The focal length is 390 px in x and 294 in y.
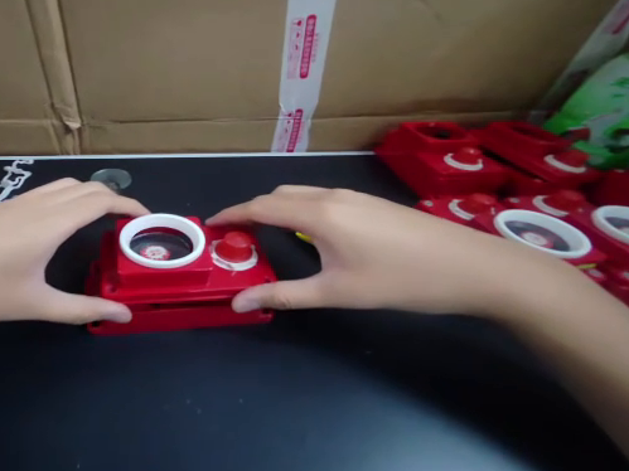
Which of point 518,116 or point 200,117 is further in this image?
point 518,116

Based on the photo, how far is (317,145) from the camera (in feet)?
1.675

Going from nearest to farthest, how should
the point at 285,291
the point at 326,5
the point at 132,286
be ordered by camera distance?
1. the point at 132,286
2. the point at 285,291
3. the point at 326,5

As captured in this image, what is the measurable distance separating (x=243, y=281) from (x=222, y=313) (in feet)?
0.146

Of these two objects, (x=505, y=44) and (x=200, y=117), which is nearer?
(x=200, y=117)

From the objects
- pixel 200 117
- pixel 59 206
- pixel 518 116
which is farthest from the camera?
pixel 518 116

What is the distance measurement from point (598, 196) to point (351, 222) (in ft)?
1.320

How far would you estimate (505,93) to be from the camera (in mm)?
530

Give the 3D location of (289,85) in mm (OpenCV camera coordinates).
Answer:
(-18, -211, 416)

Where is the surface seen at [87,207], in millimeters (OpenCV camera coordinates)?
(-127, -16, 207)

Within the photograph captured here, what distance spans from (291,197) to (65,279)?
172mm

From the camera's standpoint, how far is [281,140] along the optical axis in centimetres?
48.6

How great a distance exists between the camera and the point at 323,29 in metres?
0.370

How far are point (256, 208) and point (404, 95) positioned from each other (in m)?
0.325

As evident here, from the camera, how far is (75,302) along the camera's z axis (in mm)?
204

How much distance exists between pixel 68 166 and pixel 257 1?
302 mm

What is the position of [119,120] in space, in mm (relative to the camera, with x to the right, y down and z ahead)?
(-205, -162, 382)

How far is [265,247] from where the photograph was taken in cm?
31.0

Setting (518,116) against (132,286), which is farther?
(518,116)

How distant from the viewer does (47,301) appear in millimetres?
193

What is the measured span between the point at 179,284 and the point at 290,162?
336 mm

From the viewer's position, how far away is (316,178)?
0.560 meters

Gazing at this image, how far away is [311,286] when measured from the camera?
25.1cm
